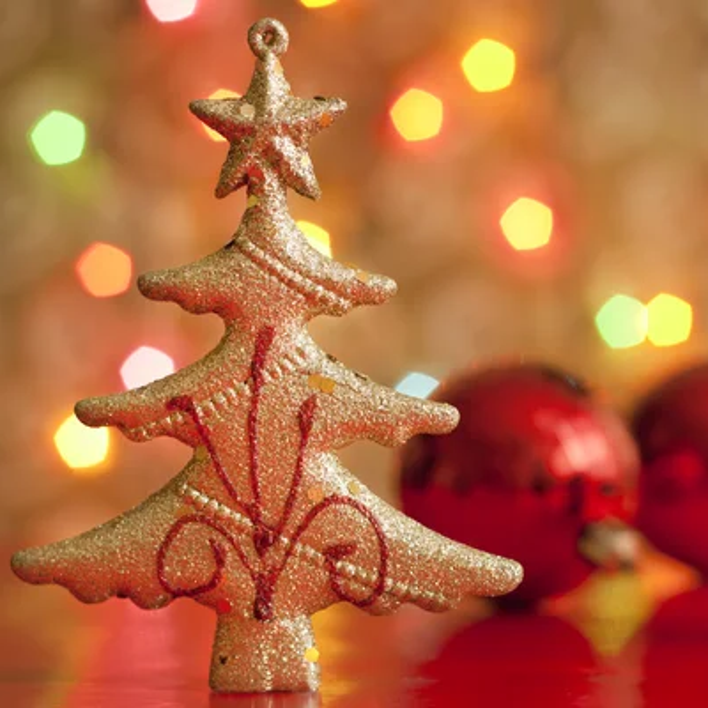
Prompt: which of the red christmas bauble at (526, 475) and the golden christmas tree ornament at (268, 434) does the camera see from farther away
Answer in a sentence.
Response: The red christmas bauble lies farther out.

Prompt: Can I get the width of the red christmas bauble at (526, 475)? Tell me briefly.
Response: The red christmas bauble at (526, 475): about 6.2 cm.

Prompt: The golden christmas tree ornament at (268, 434) — real length? Tell me briefly.
Response: Maybe 13.4 cm.

